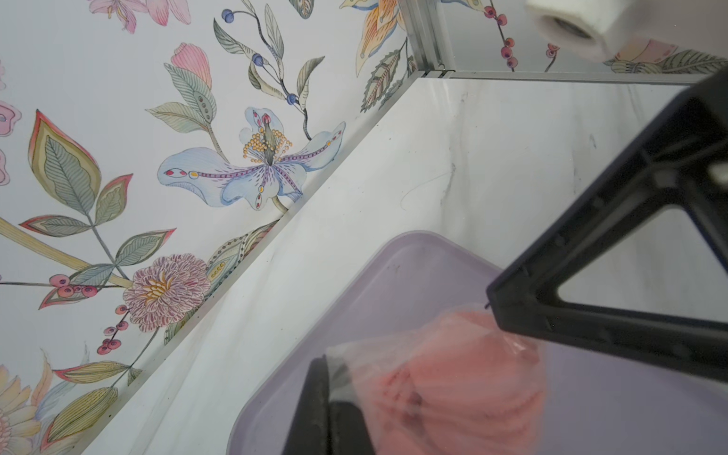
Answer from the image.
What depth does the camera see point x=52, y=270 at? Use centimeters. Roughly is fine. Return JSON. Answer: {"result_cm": 26}
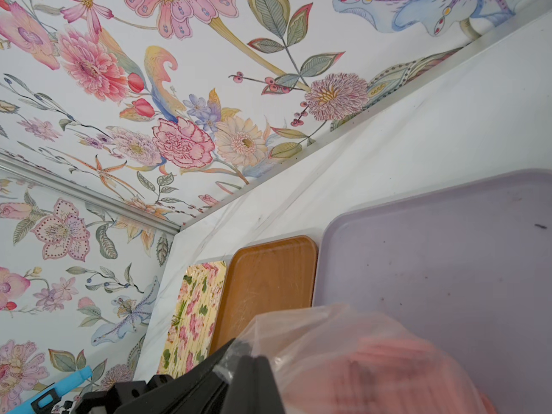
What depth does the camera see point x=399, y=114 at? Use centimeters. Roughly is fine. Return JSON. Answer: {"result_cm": 36}
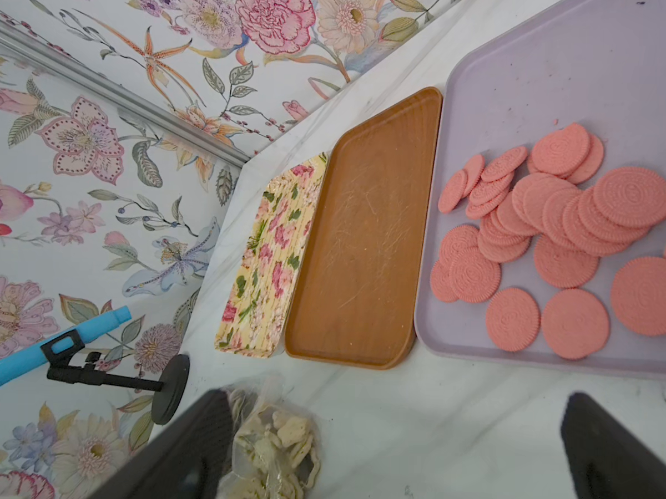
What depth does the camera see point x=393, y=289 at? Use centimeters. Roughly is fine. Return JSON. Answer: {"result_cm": 38}
